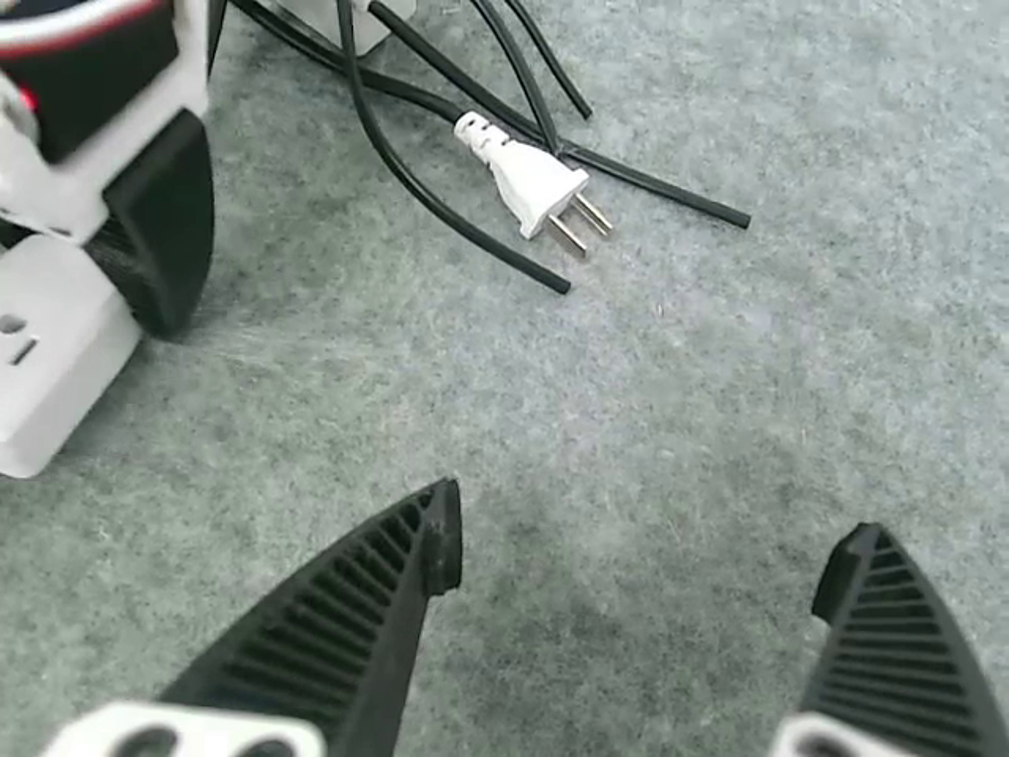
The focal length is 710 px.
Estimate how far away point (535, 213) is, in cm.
19.7
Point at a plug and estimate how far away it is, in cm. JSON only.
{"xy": [538, 188], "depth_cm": 19.8}
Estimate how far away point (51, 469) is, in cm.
15.9
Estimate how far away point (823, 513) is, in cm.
18.6
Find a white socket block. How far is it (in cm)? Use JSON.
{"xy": [68, 327], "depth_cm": 14.2}
